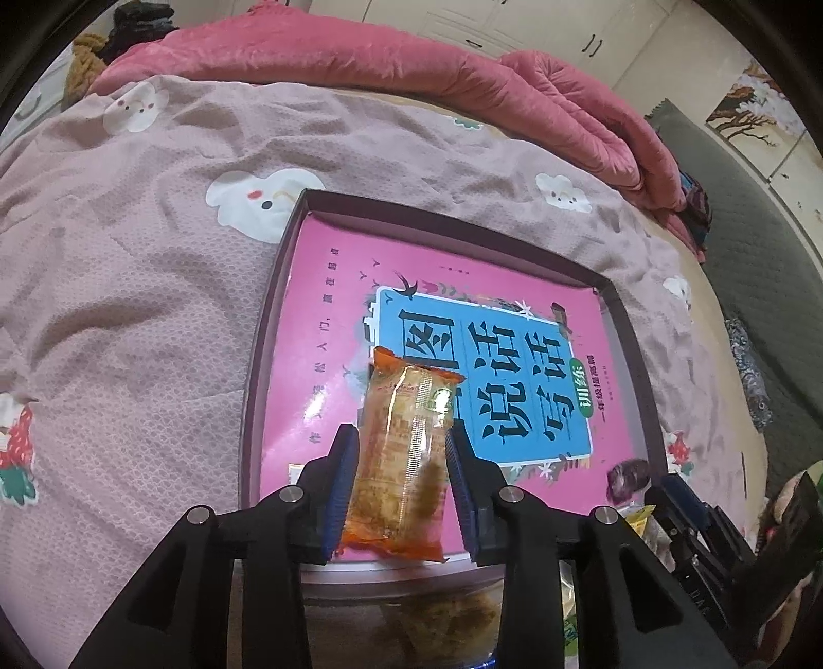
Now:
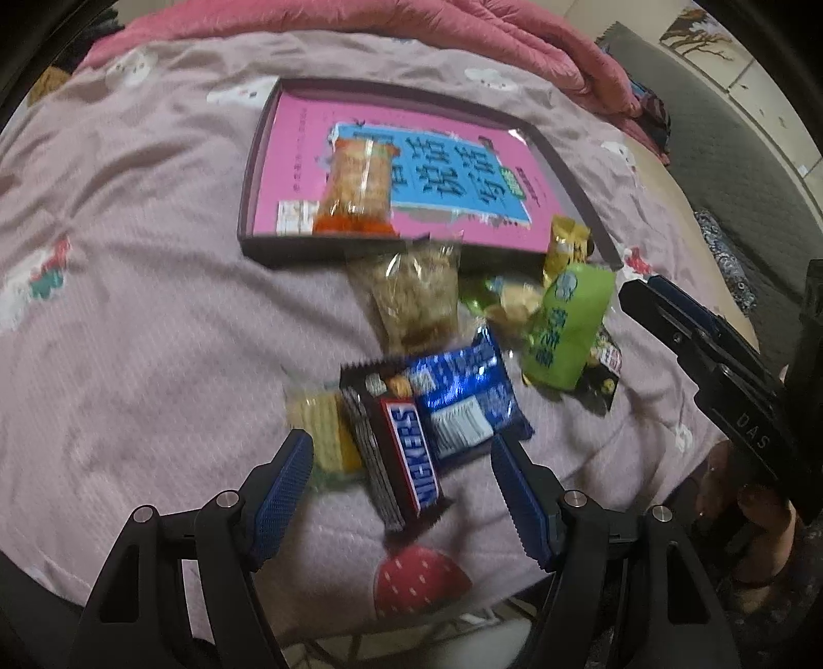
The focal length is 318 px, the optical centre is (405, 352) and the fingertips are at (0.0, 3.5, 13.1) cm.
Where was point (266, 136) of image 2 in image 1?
[274, 321]
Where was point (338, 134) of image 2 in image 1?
[379, 315]
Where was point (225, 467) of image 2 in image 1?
out of view
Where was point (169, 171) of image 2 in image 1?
[140, 352]
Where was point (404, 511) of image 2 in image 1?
out of view
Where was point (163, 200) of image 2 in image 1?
[136, 407]
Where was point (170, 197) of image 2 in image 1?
[143, 407]
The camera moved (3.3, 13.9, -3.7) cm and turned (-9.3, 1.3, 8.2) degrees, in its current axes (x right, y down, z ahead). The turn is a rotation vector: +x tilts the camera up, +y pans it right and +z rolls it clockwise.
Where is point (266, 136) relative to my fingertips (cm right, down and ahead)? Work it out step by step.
In image 1: (274, 321)
Lens distortion: too large to triangulate
Depth by eye ~ 18.9 cm
Right of the camera ~ -10.9 cm
Down from the camera ~ -16.9 cm
Offset = (right, down, depth) - fingertips = (-10.9, -16.9, 18.9) - (0.0, 3.5, 13.1) = (-10.9, -20.4, 5.8) cm
Between the fingers? no
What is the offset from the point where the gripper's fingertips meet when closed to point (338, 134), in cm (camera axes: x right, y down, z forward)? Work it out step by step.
In image 1: (379, 315)
Lens distortion: too large to triangulate
Depth by eye ~ 22.6 cm
Right of the camera ~ -5.9 cm
Down from the camera ~ -19.1 cm
Offset = (right, down, depth) - fingertips = (-5.9, -19.1, 22.6) - (0.0, 3.5, 13.1) = (-5.9, -22.6, 9.5) cm
Between the fingers? no
